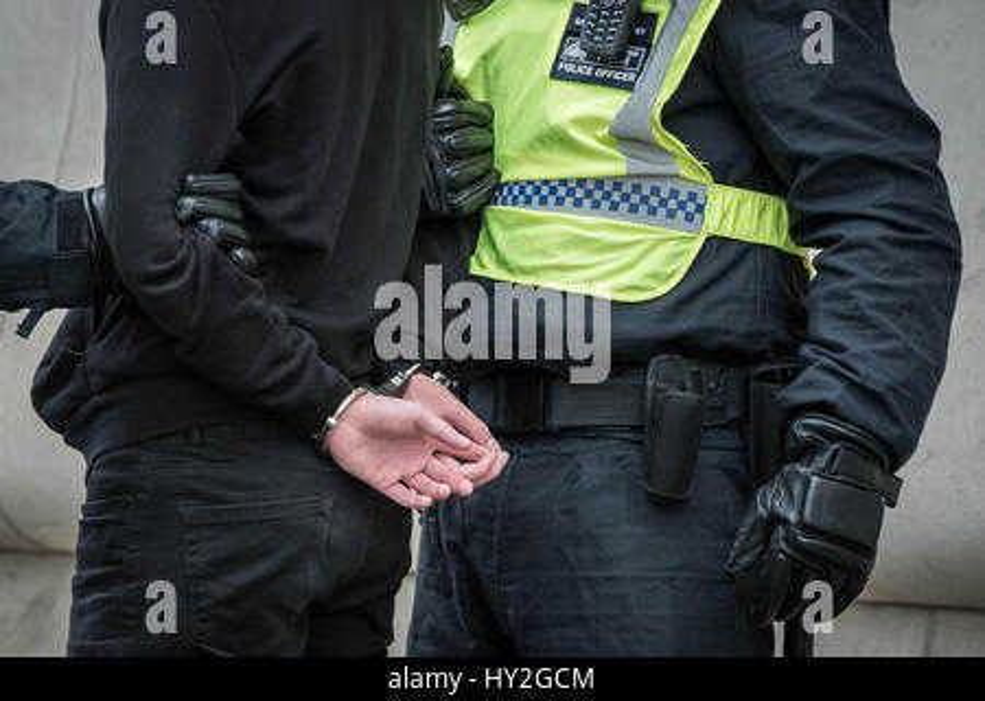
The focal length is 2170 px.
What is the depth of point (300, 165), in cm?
193.4
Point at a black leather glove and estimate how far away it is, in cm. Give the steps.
Pixel: (813, 522)
Endpoints: (756, 623), (863, 432)
Size in the image = √((863 - 756)² + (623 - 432)²) = 219 px
Physical size ≈ 21.5 cm
Distance = focal length · physical size / size in the image = 2170 · 21.5 / 219 = 213.0 cm
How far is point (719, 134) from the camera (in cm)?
228.7
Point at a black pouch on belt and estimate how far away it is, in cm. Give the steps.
Pixel: (673, 430)
Endpoints: (670, 355), (673, 502)
Size in the image = √((673 - 670)² + (502 - 355)²) = 147 px
Physical size ≈ 14.9 cm
Distance = focal length · physical size / size in the image = 2170 · 14.9 / 147 = 220.0 cm
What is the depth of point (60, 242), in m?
1.923
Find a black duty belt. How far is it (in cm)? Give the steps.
Pixel: (600, 399)
Endpoints: (469, 406), (747, 386)
Size in the image = √((747 - 469)² + (406 - 386)²) = 279 px
Physical size ≈ 29.2 cm
Distance = focal length · physical size / size in the image = 2170 · 29.2 / 279 = 227.1 cm
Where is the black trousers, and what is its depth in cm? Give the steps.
Pixel: (587, 559)
Endpoints: (416, 581), (732, 542)
Size in the image = √((732 - 416)² + (581 - 542)²) = 318 px
Physical size ≈ 32.8 cm
Distance = focal length · physical size / size in the image = 2170 · 32.8 / 318 = 223.8 cm
